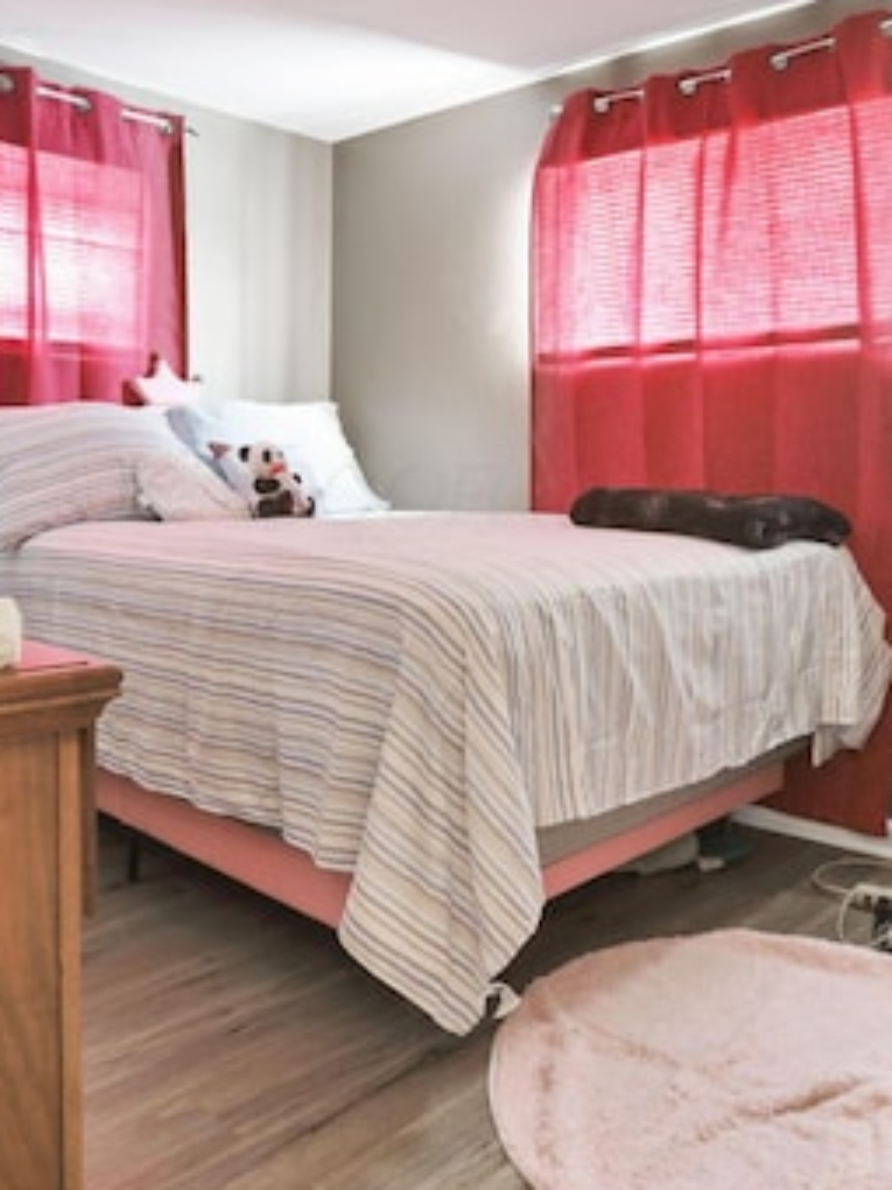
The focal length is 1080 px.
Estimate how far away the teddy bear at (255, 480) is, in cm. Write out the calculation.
Endpoints: (208, 445), (316, 512)
Actual size ~ 37.6 cm
Size in the image = sqrt((316 - 208)**2 + (512 - 445)**2) = 127 px
Depth = focal length * actual size / size in the image = 1080 * 37.6 / 127 = 319.7 cm
